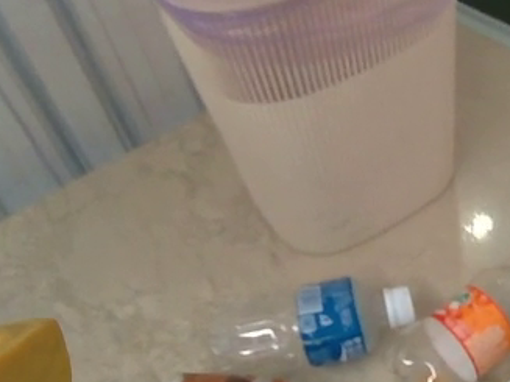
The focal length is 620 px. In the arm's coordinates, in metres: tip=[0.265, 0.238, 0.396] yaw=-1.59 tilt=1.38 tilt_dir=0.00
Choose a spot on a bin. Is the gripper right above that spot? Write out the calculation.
Bin: pixel (334, 131)
Spot straight below the gripper: below the picture
Gap right in the picture ~ -0.043 m
Gap up in the picture ~ 0.328 m
Picture right, in the arm's axes = (cos(yaw), sin(yaw)) = (cos(-1.59), sin(-1.59)) = (-0.019, -1.000)
Picture up, in the arm's axes = (-sin(yaw), cos(yaw)) = (1.000, -0.019)
Move = gap right * picture right + gap up * picture up = -0.043 * (-0.019, -1.000) + 0.328 * (1.000, -0.019) = (0.329, 0.037) m
New position = tip + move = (0.265, 0.238) + (0.329, 0.037) = (0.594, 0.275) m
Length of the move = sqrt(0.329**2 + 0.037**2) = 0.331 m
Lined up (within 0.02 m)? 0.331 >= 0.02, so no
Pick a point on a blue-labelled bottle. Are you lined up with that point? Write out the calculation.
Blue-labelled bottle: pixel (318, 321)
Spot straight below the gripper: below the picture
Gap right in the picture ~ -0.068 m
Gap up in the picture ~ 0.223 m
Picture right, in the arm's axes = (cos(yaw), sin(yaw)) = (cos(-1.59), sin(-1.59)) = (-0.019, -1.000)
Picture up, in the arm's axes = (-sin(yaw), cos(yaw)) = (1.000, -0.019)
Move = gap right * picture right + gap up * picture up = -0.068 * (-0.019, -1.000) + 0.223 * (1.000, -0.019) = (0.224, 0.064) m
New position = tip + move = (0.265, 0.238) + (0.224, 0.064) = (0.489, 0.302) m
Length of the move = sqrt(0.224**2 + 0.064**2) = 0.233 m
Lined up (within 0.02 m)? 0.233 >= 0.02, so no
